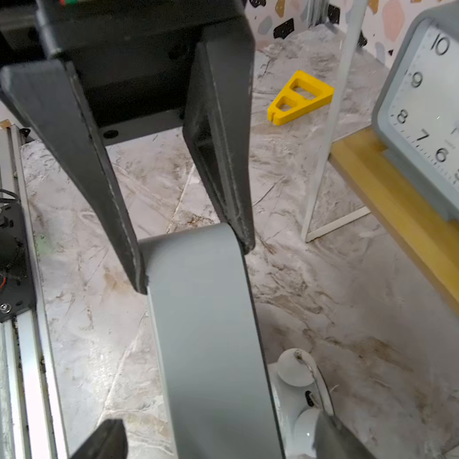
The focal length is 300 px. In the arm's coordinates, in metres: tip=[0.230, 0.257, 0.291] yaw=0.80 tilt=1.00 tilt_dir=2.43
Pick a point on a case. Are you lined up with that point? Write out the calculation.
Case: at (206, 349)
Going straight down, the gripper lands at: (227, 435)
Error right in the image ≈ -0.007 m
Error up in the image ≈ 0.026 m
Image right, in the arm's axes = (cos(yaw), sin(yaw)) = (cos(0.80), sin(0.80)) = (0.697, 0.717)
Image up, in the arm's axes = (-sin(yaw), cos(yaw)) = (-0.717, 0.697)
Move = error right × image right + error up × image up = -0.007 × (0.697, 0.717) + 0.026 × (-0.717, 0.697) = (-0.024, 0.013) m
New position = tip + move = (0.230, 0.257) + (-0.024, 0.013) = (0.206, 0.270) m
Distance to move = √((-0.024)² + 0.013²) = 0.027 m
Lined up (within 0.02 m)? 0.027 ≥ 0.02, so no
